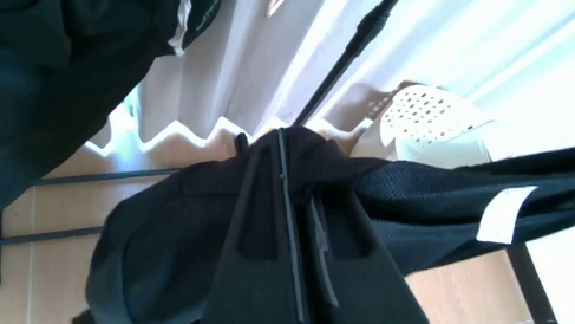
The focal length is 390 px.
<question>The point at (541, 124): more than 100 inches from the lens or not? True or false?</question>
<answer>False.</answer>
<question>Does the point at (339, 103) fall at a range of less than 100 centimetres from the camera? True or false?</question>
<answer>False.</answer>
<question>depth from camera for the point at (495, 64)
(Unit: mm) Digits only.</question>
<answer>1284</answer>
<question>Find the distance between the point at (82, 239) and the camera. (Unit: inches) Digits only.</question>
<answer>42.7</answer>
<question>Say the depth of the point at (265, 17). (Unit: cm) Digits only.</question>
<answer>91.2</answer>
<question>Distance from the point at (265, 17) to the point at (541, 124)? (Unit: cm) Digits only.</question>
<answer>112.1</answer>
